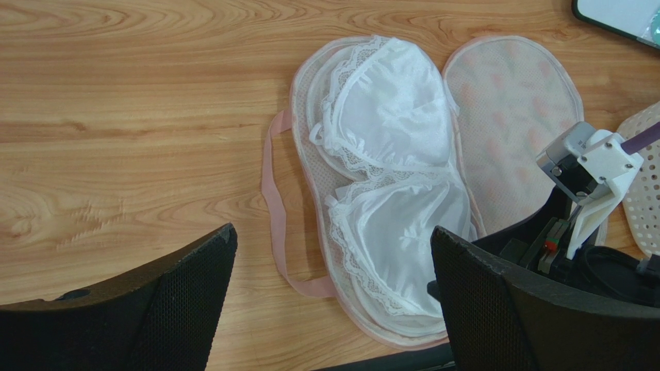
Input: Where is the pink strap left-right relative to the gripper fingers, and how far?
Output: left by 17 millimetres
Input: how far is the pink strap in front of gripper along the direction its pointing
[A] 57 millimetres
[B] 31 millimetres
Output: [A] 57 millimetres
